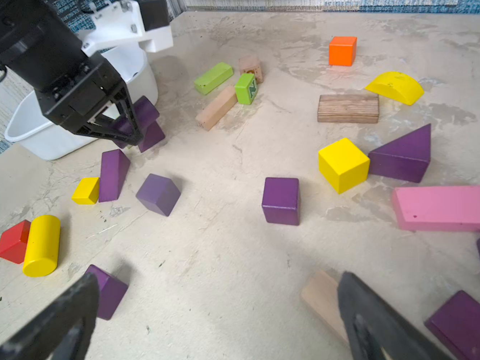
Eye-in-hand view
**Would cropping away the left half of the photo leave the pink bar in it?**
yes

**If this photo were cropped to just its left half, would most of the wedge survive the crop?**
no

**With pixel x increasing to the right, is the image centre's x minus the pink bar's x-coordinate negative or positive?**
negative

